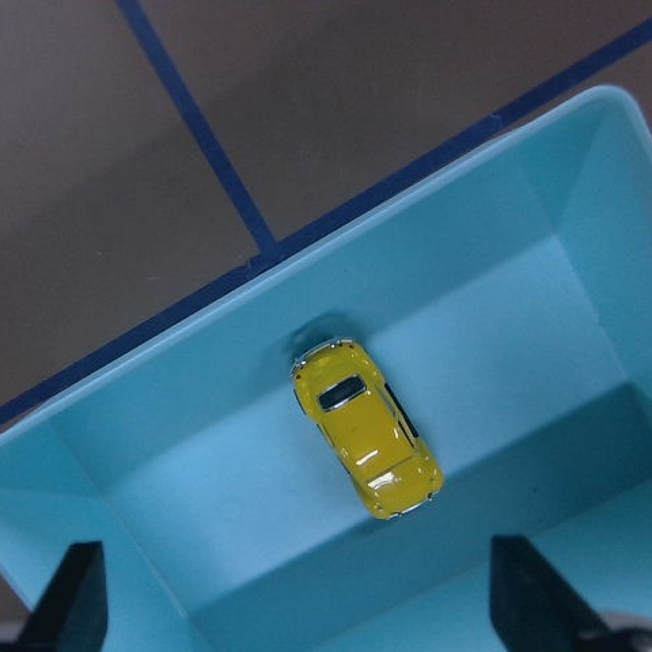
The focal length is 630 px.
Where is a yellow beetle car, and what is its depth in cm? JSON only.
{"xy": [342, 390], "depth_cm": 32.7}
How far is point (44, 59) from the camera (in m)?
0.332
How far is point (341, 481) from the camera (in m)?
0.376
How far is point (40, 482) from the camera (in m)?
0.338
